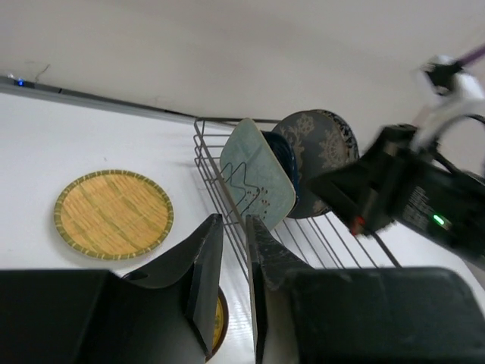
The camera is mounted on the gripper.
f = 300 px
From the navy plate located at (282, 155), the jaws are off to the left as seen in the photo.
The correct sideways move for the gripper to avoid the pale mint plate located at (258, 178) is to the left.
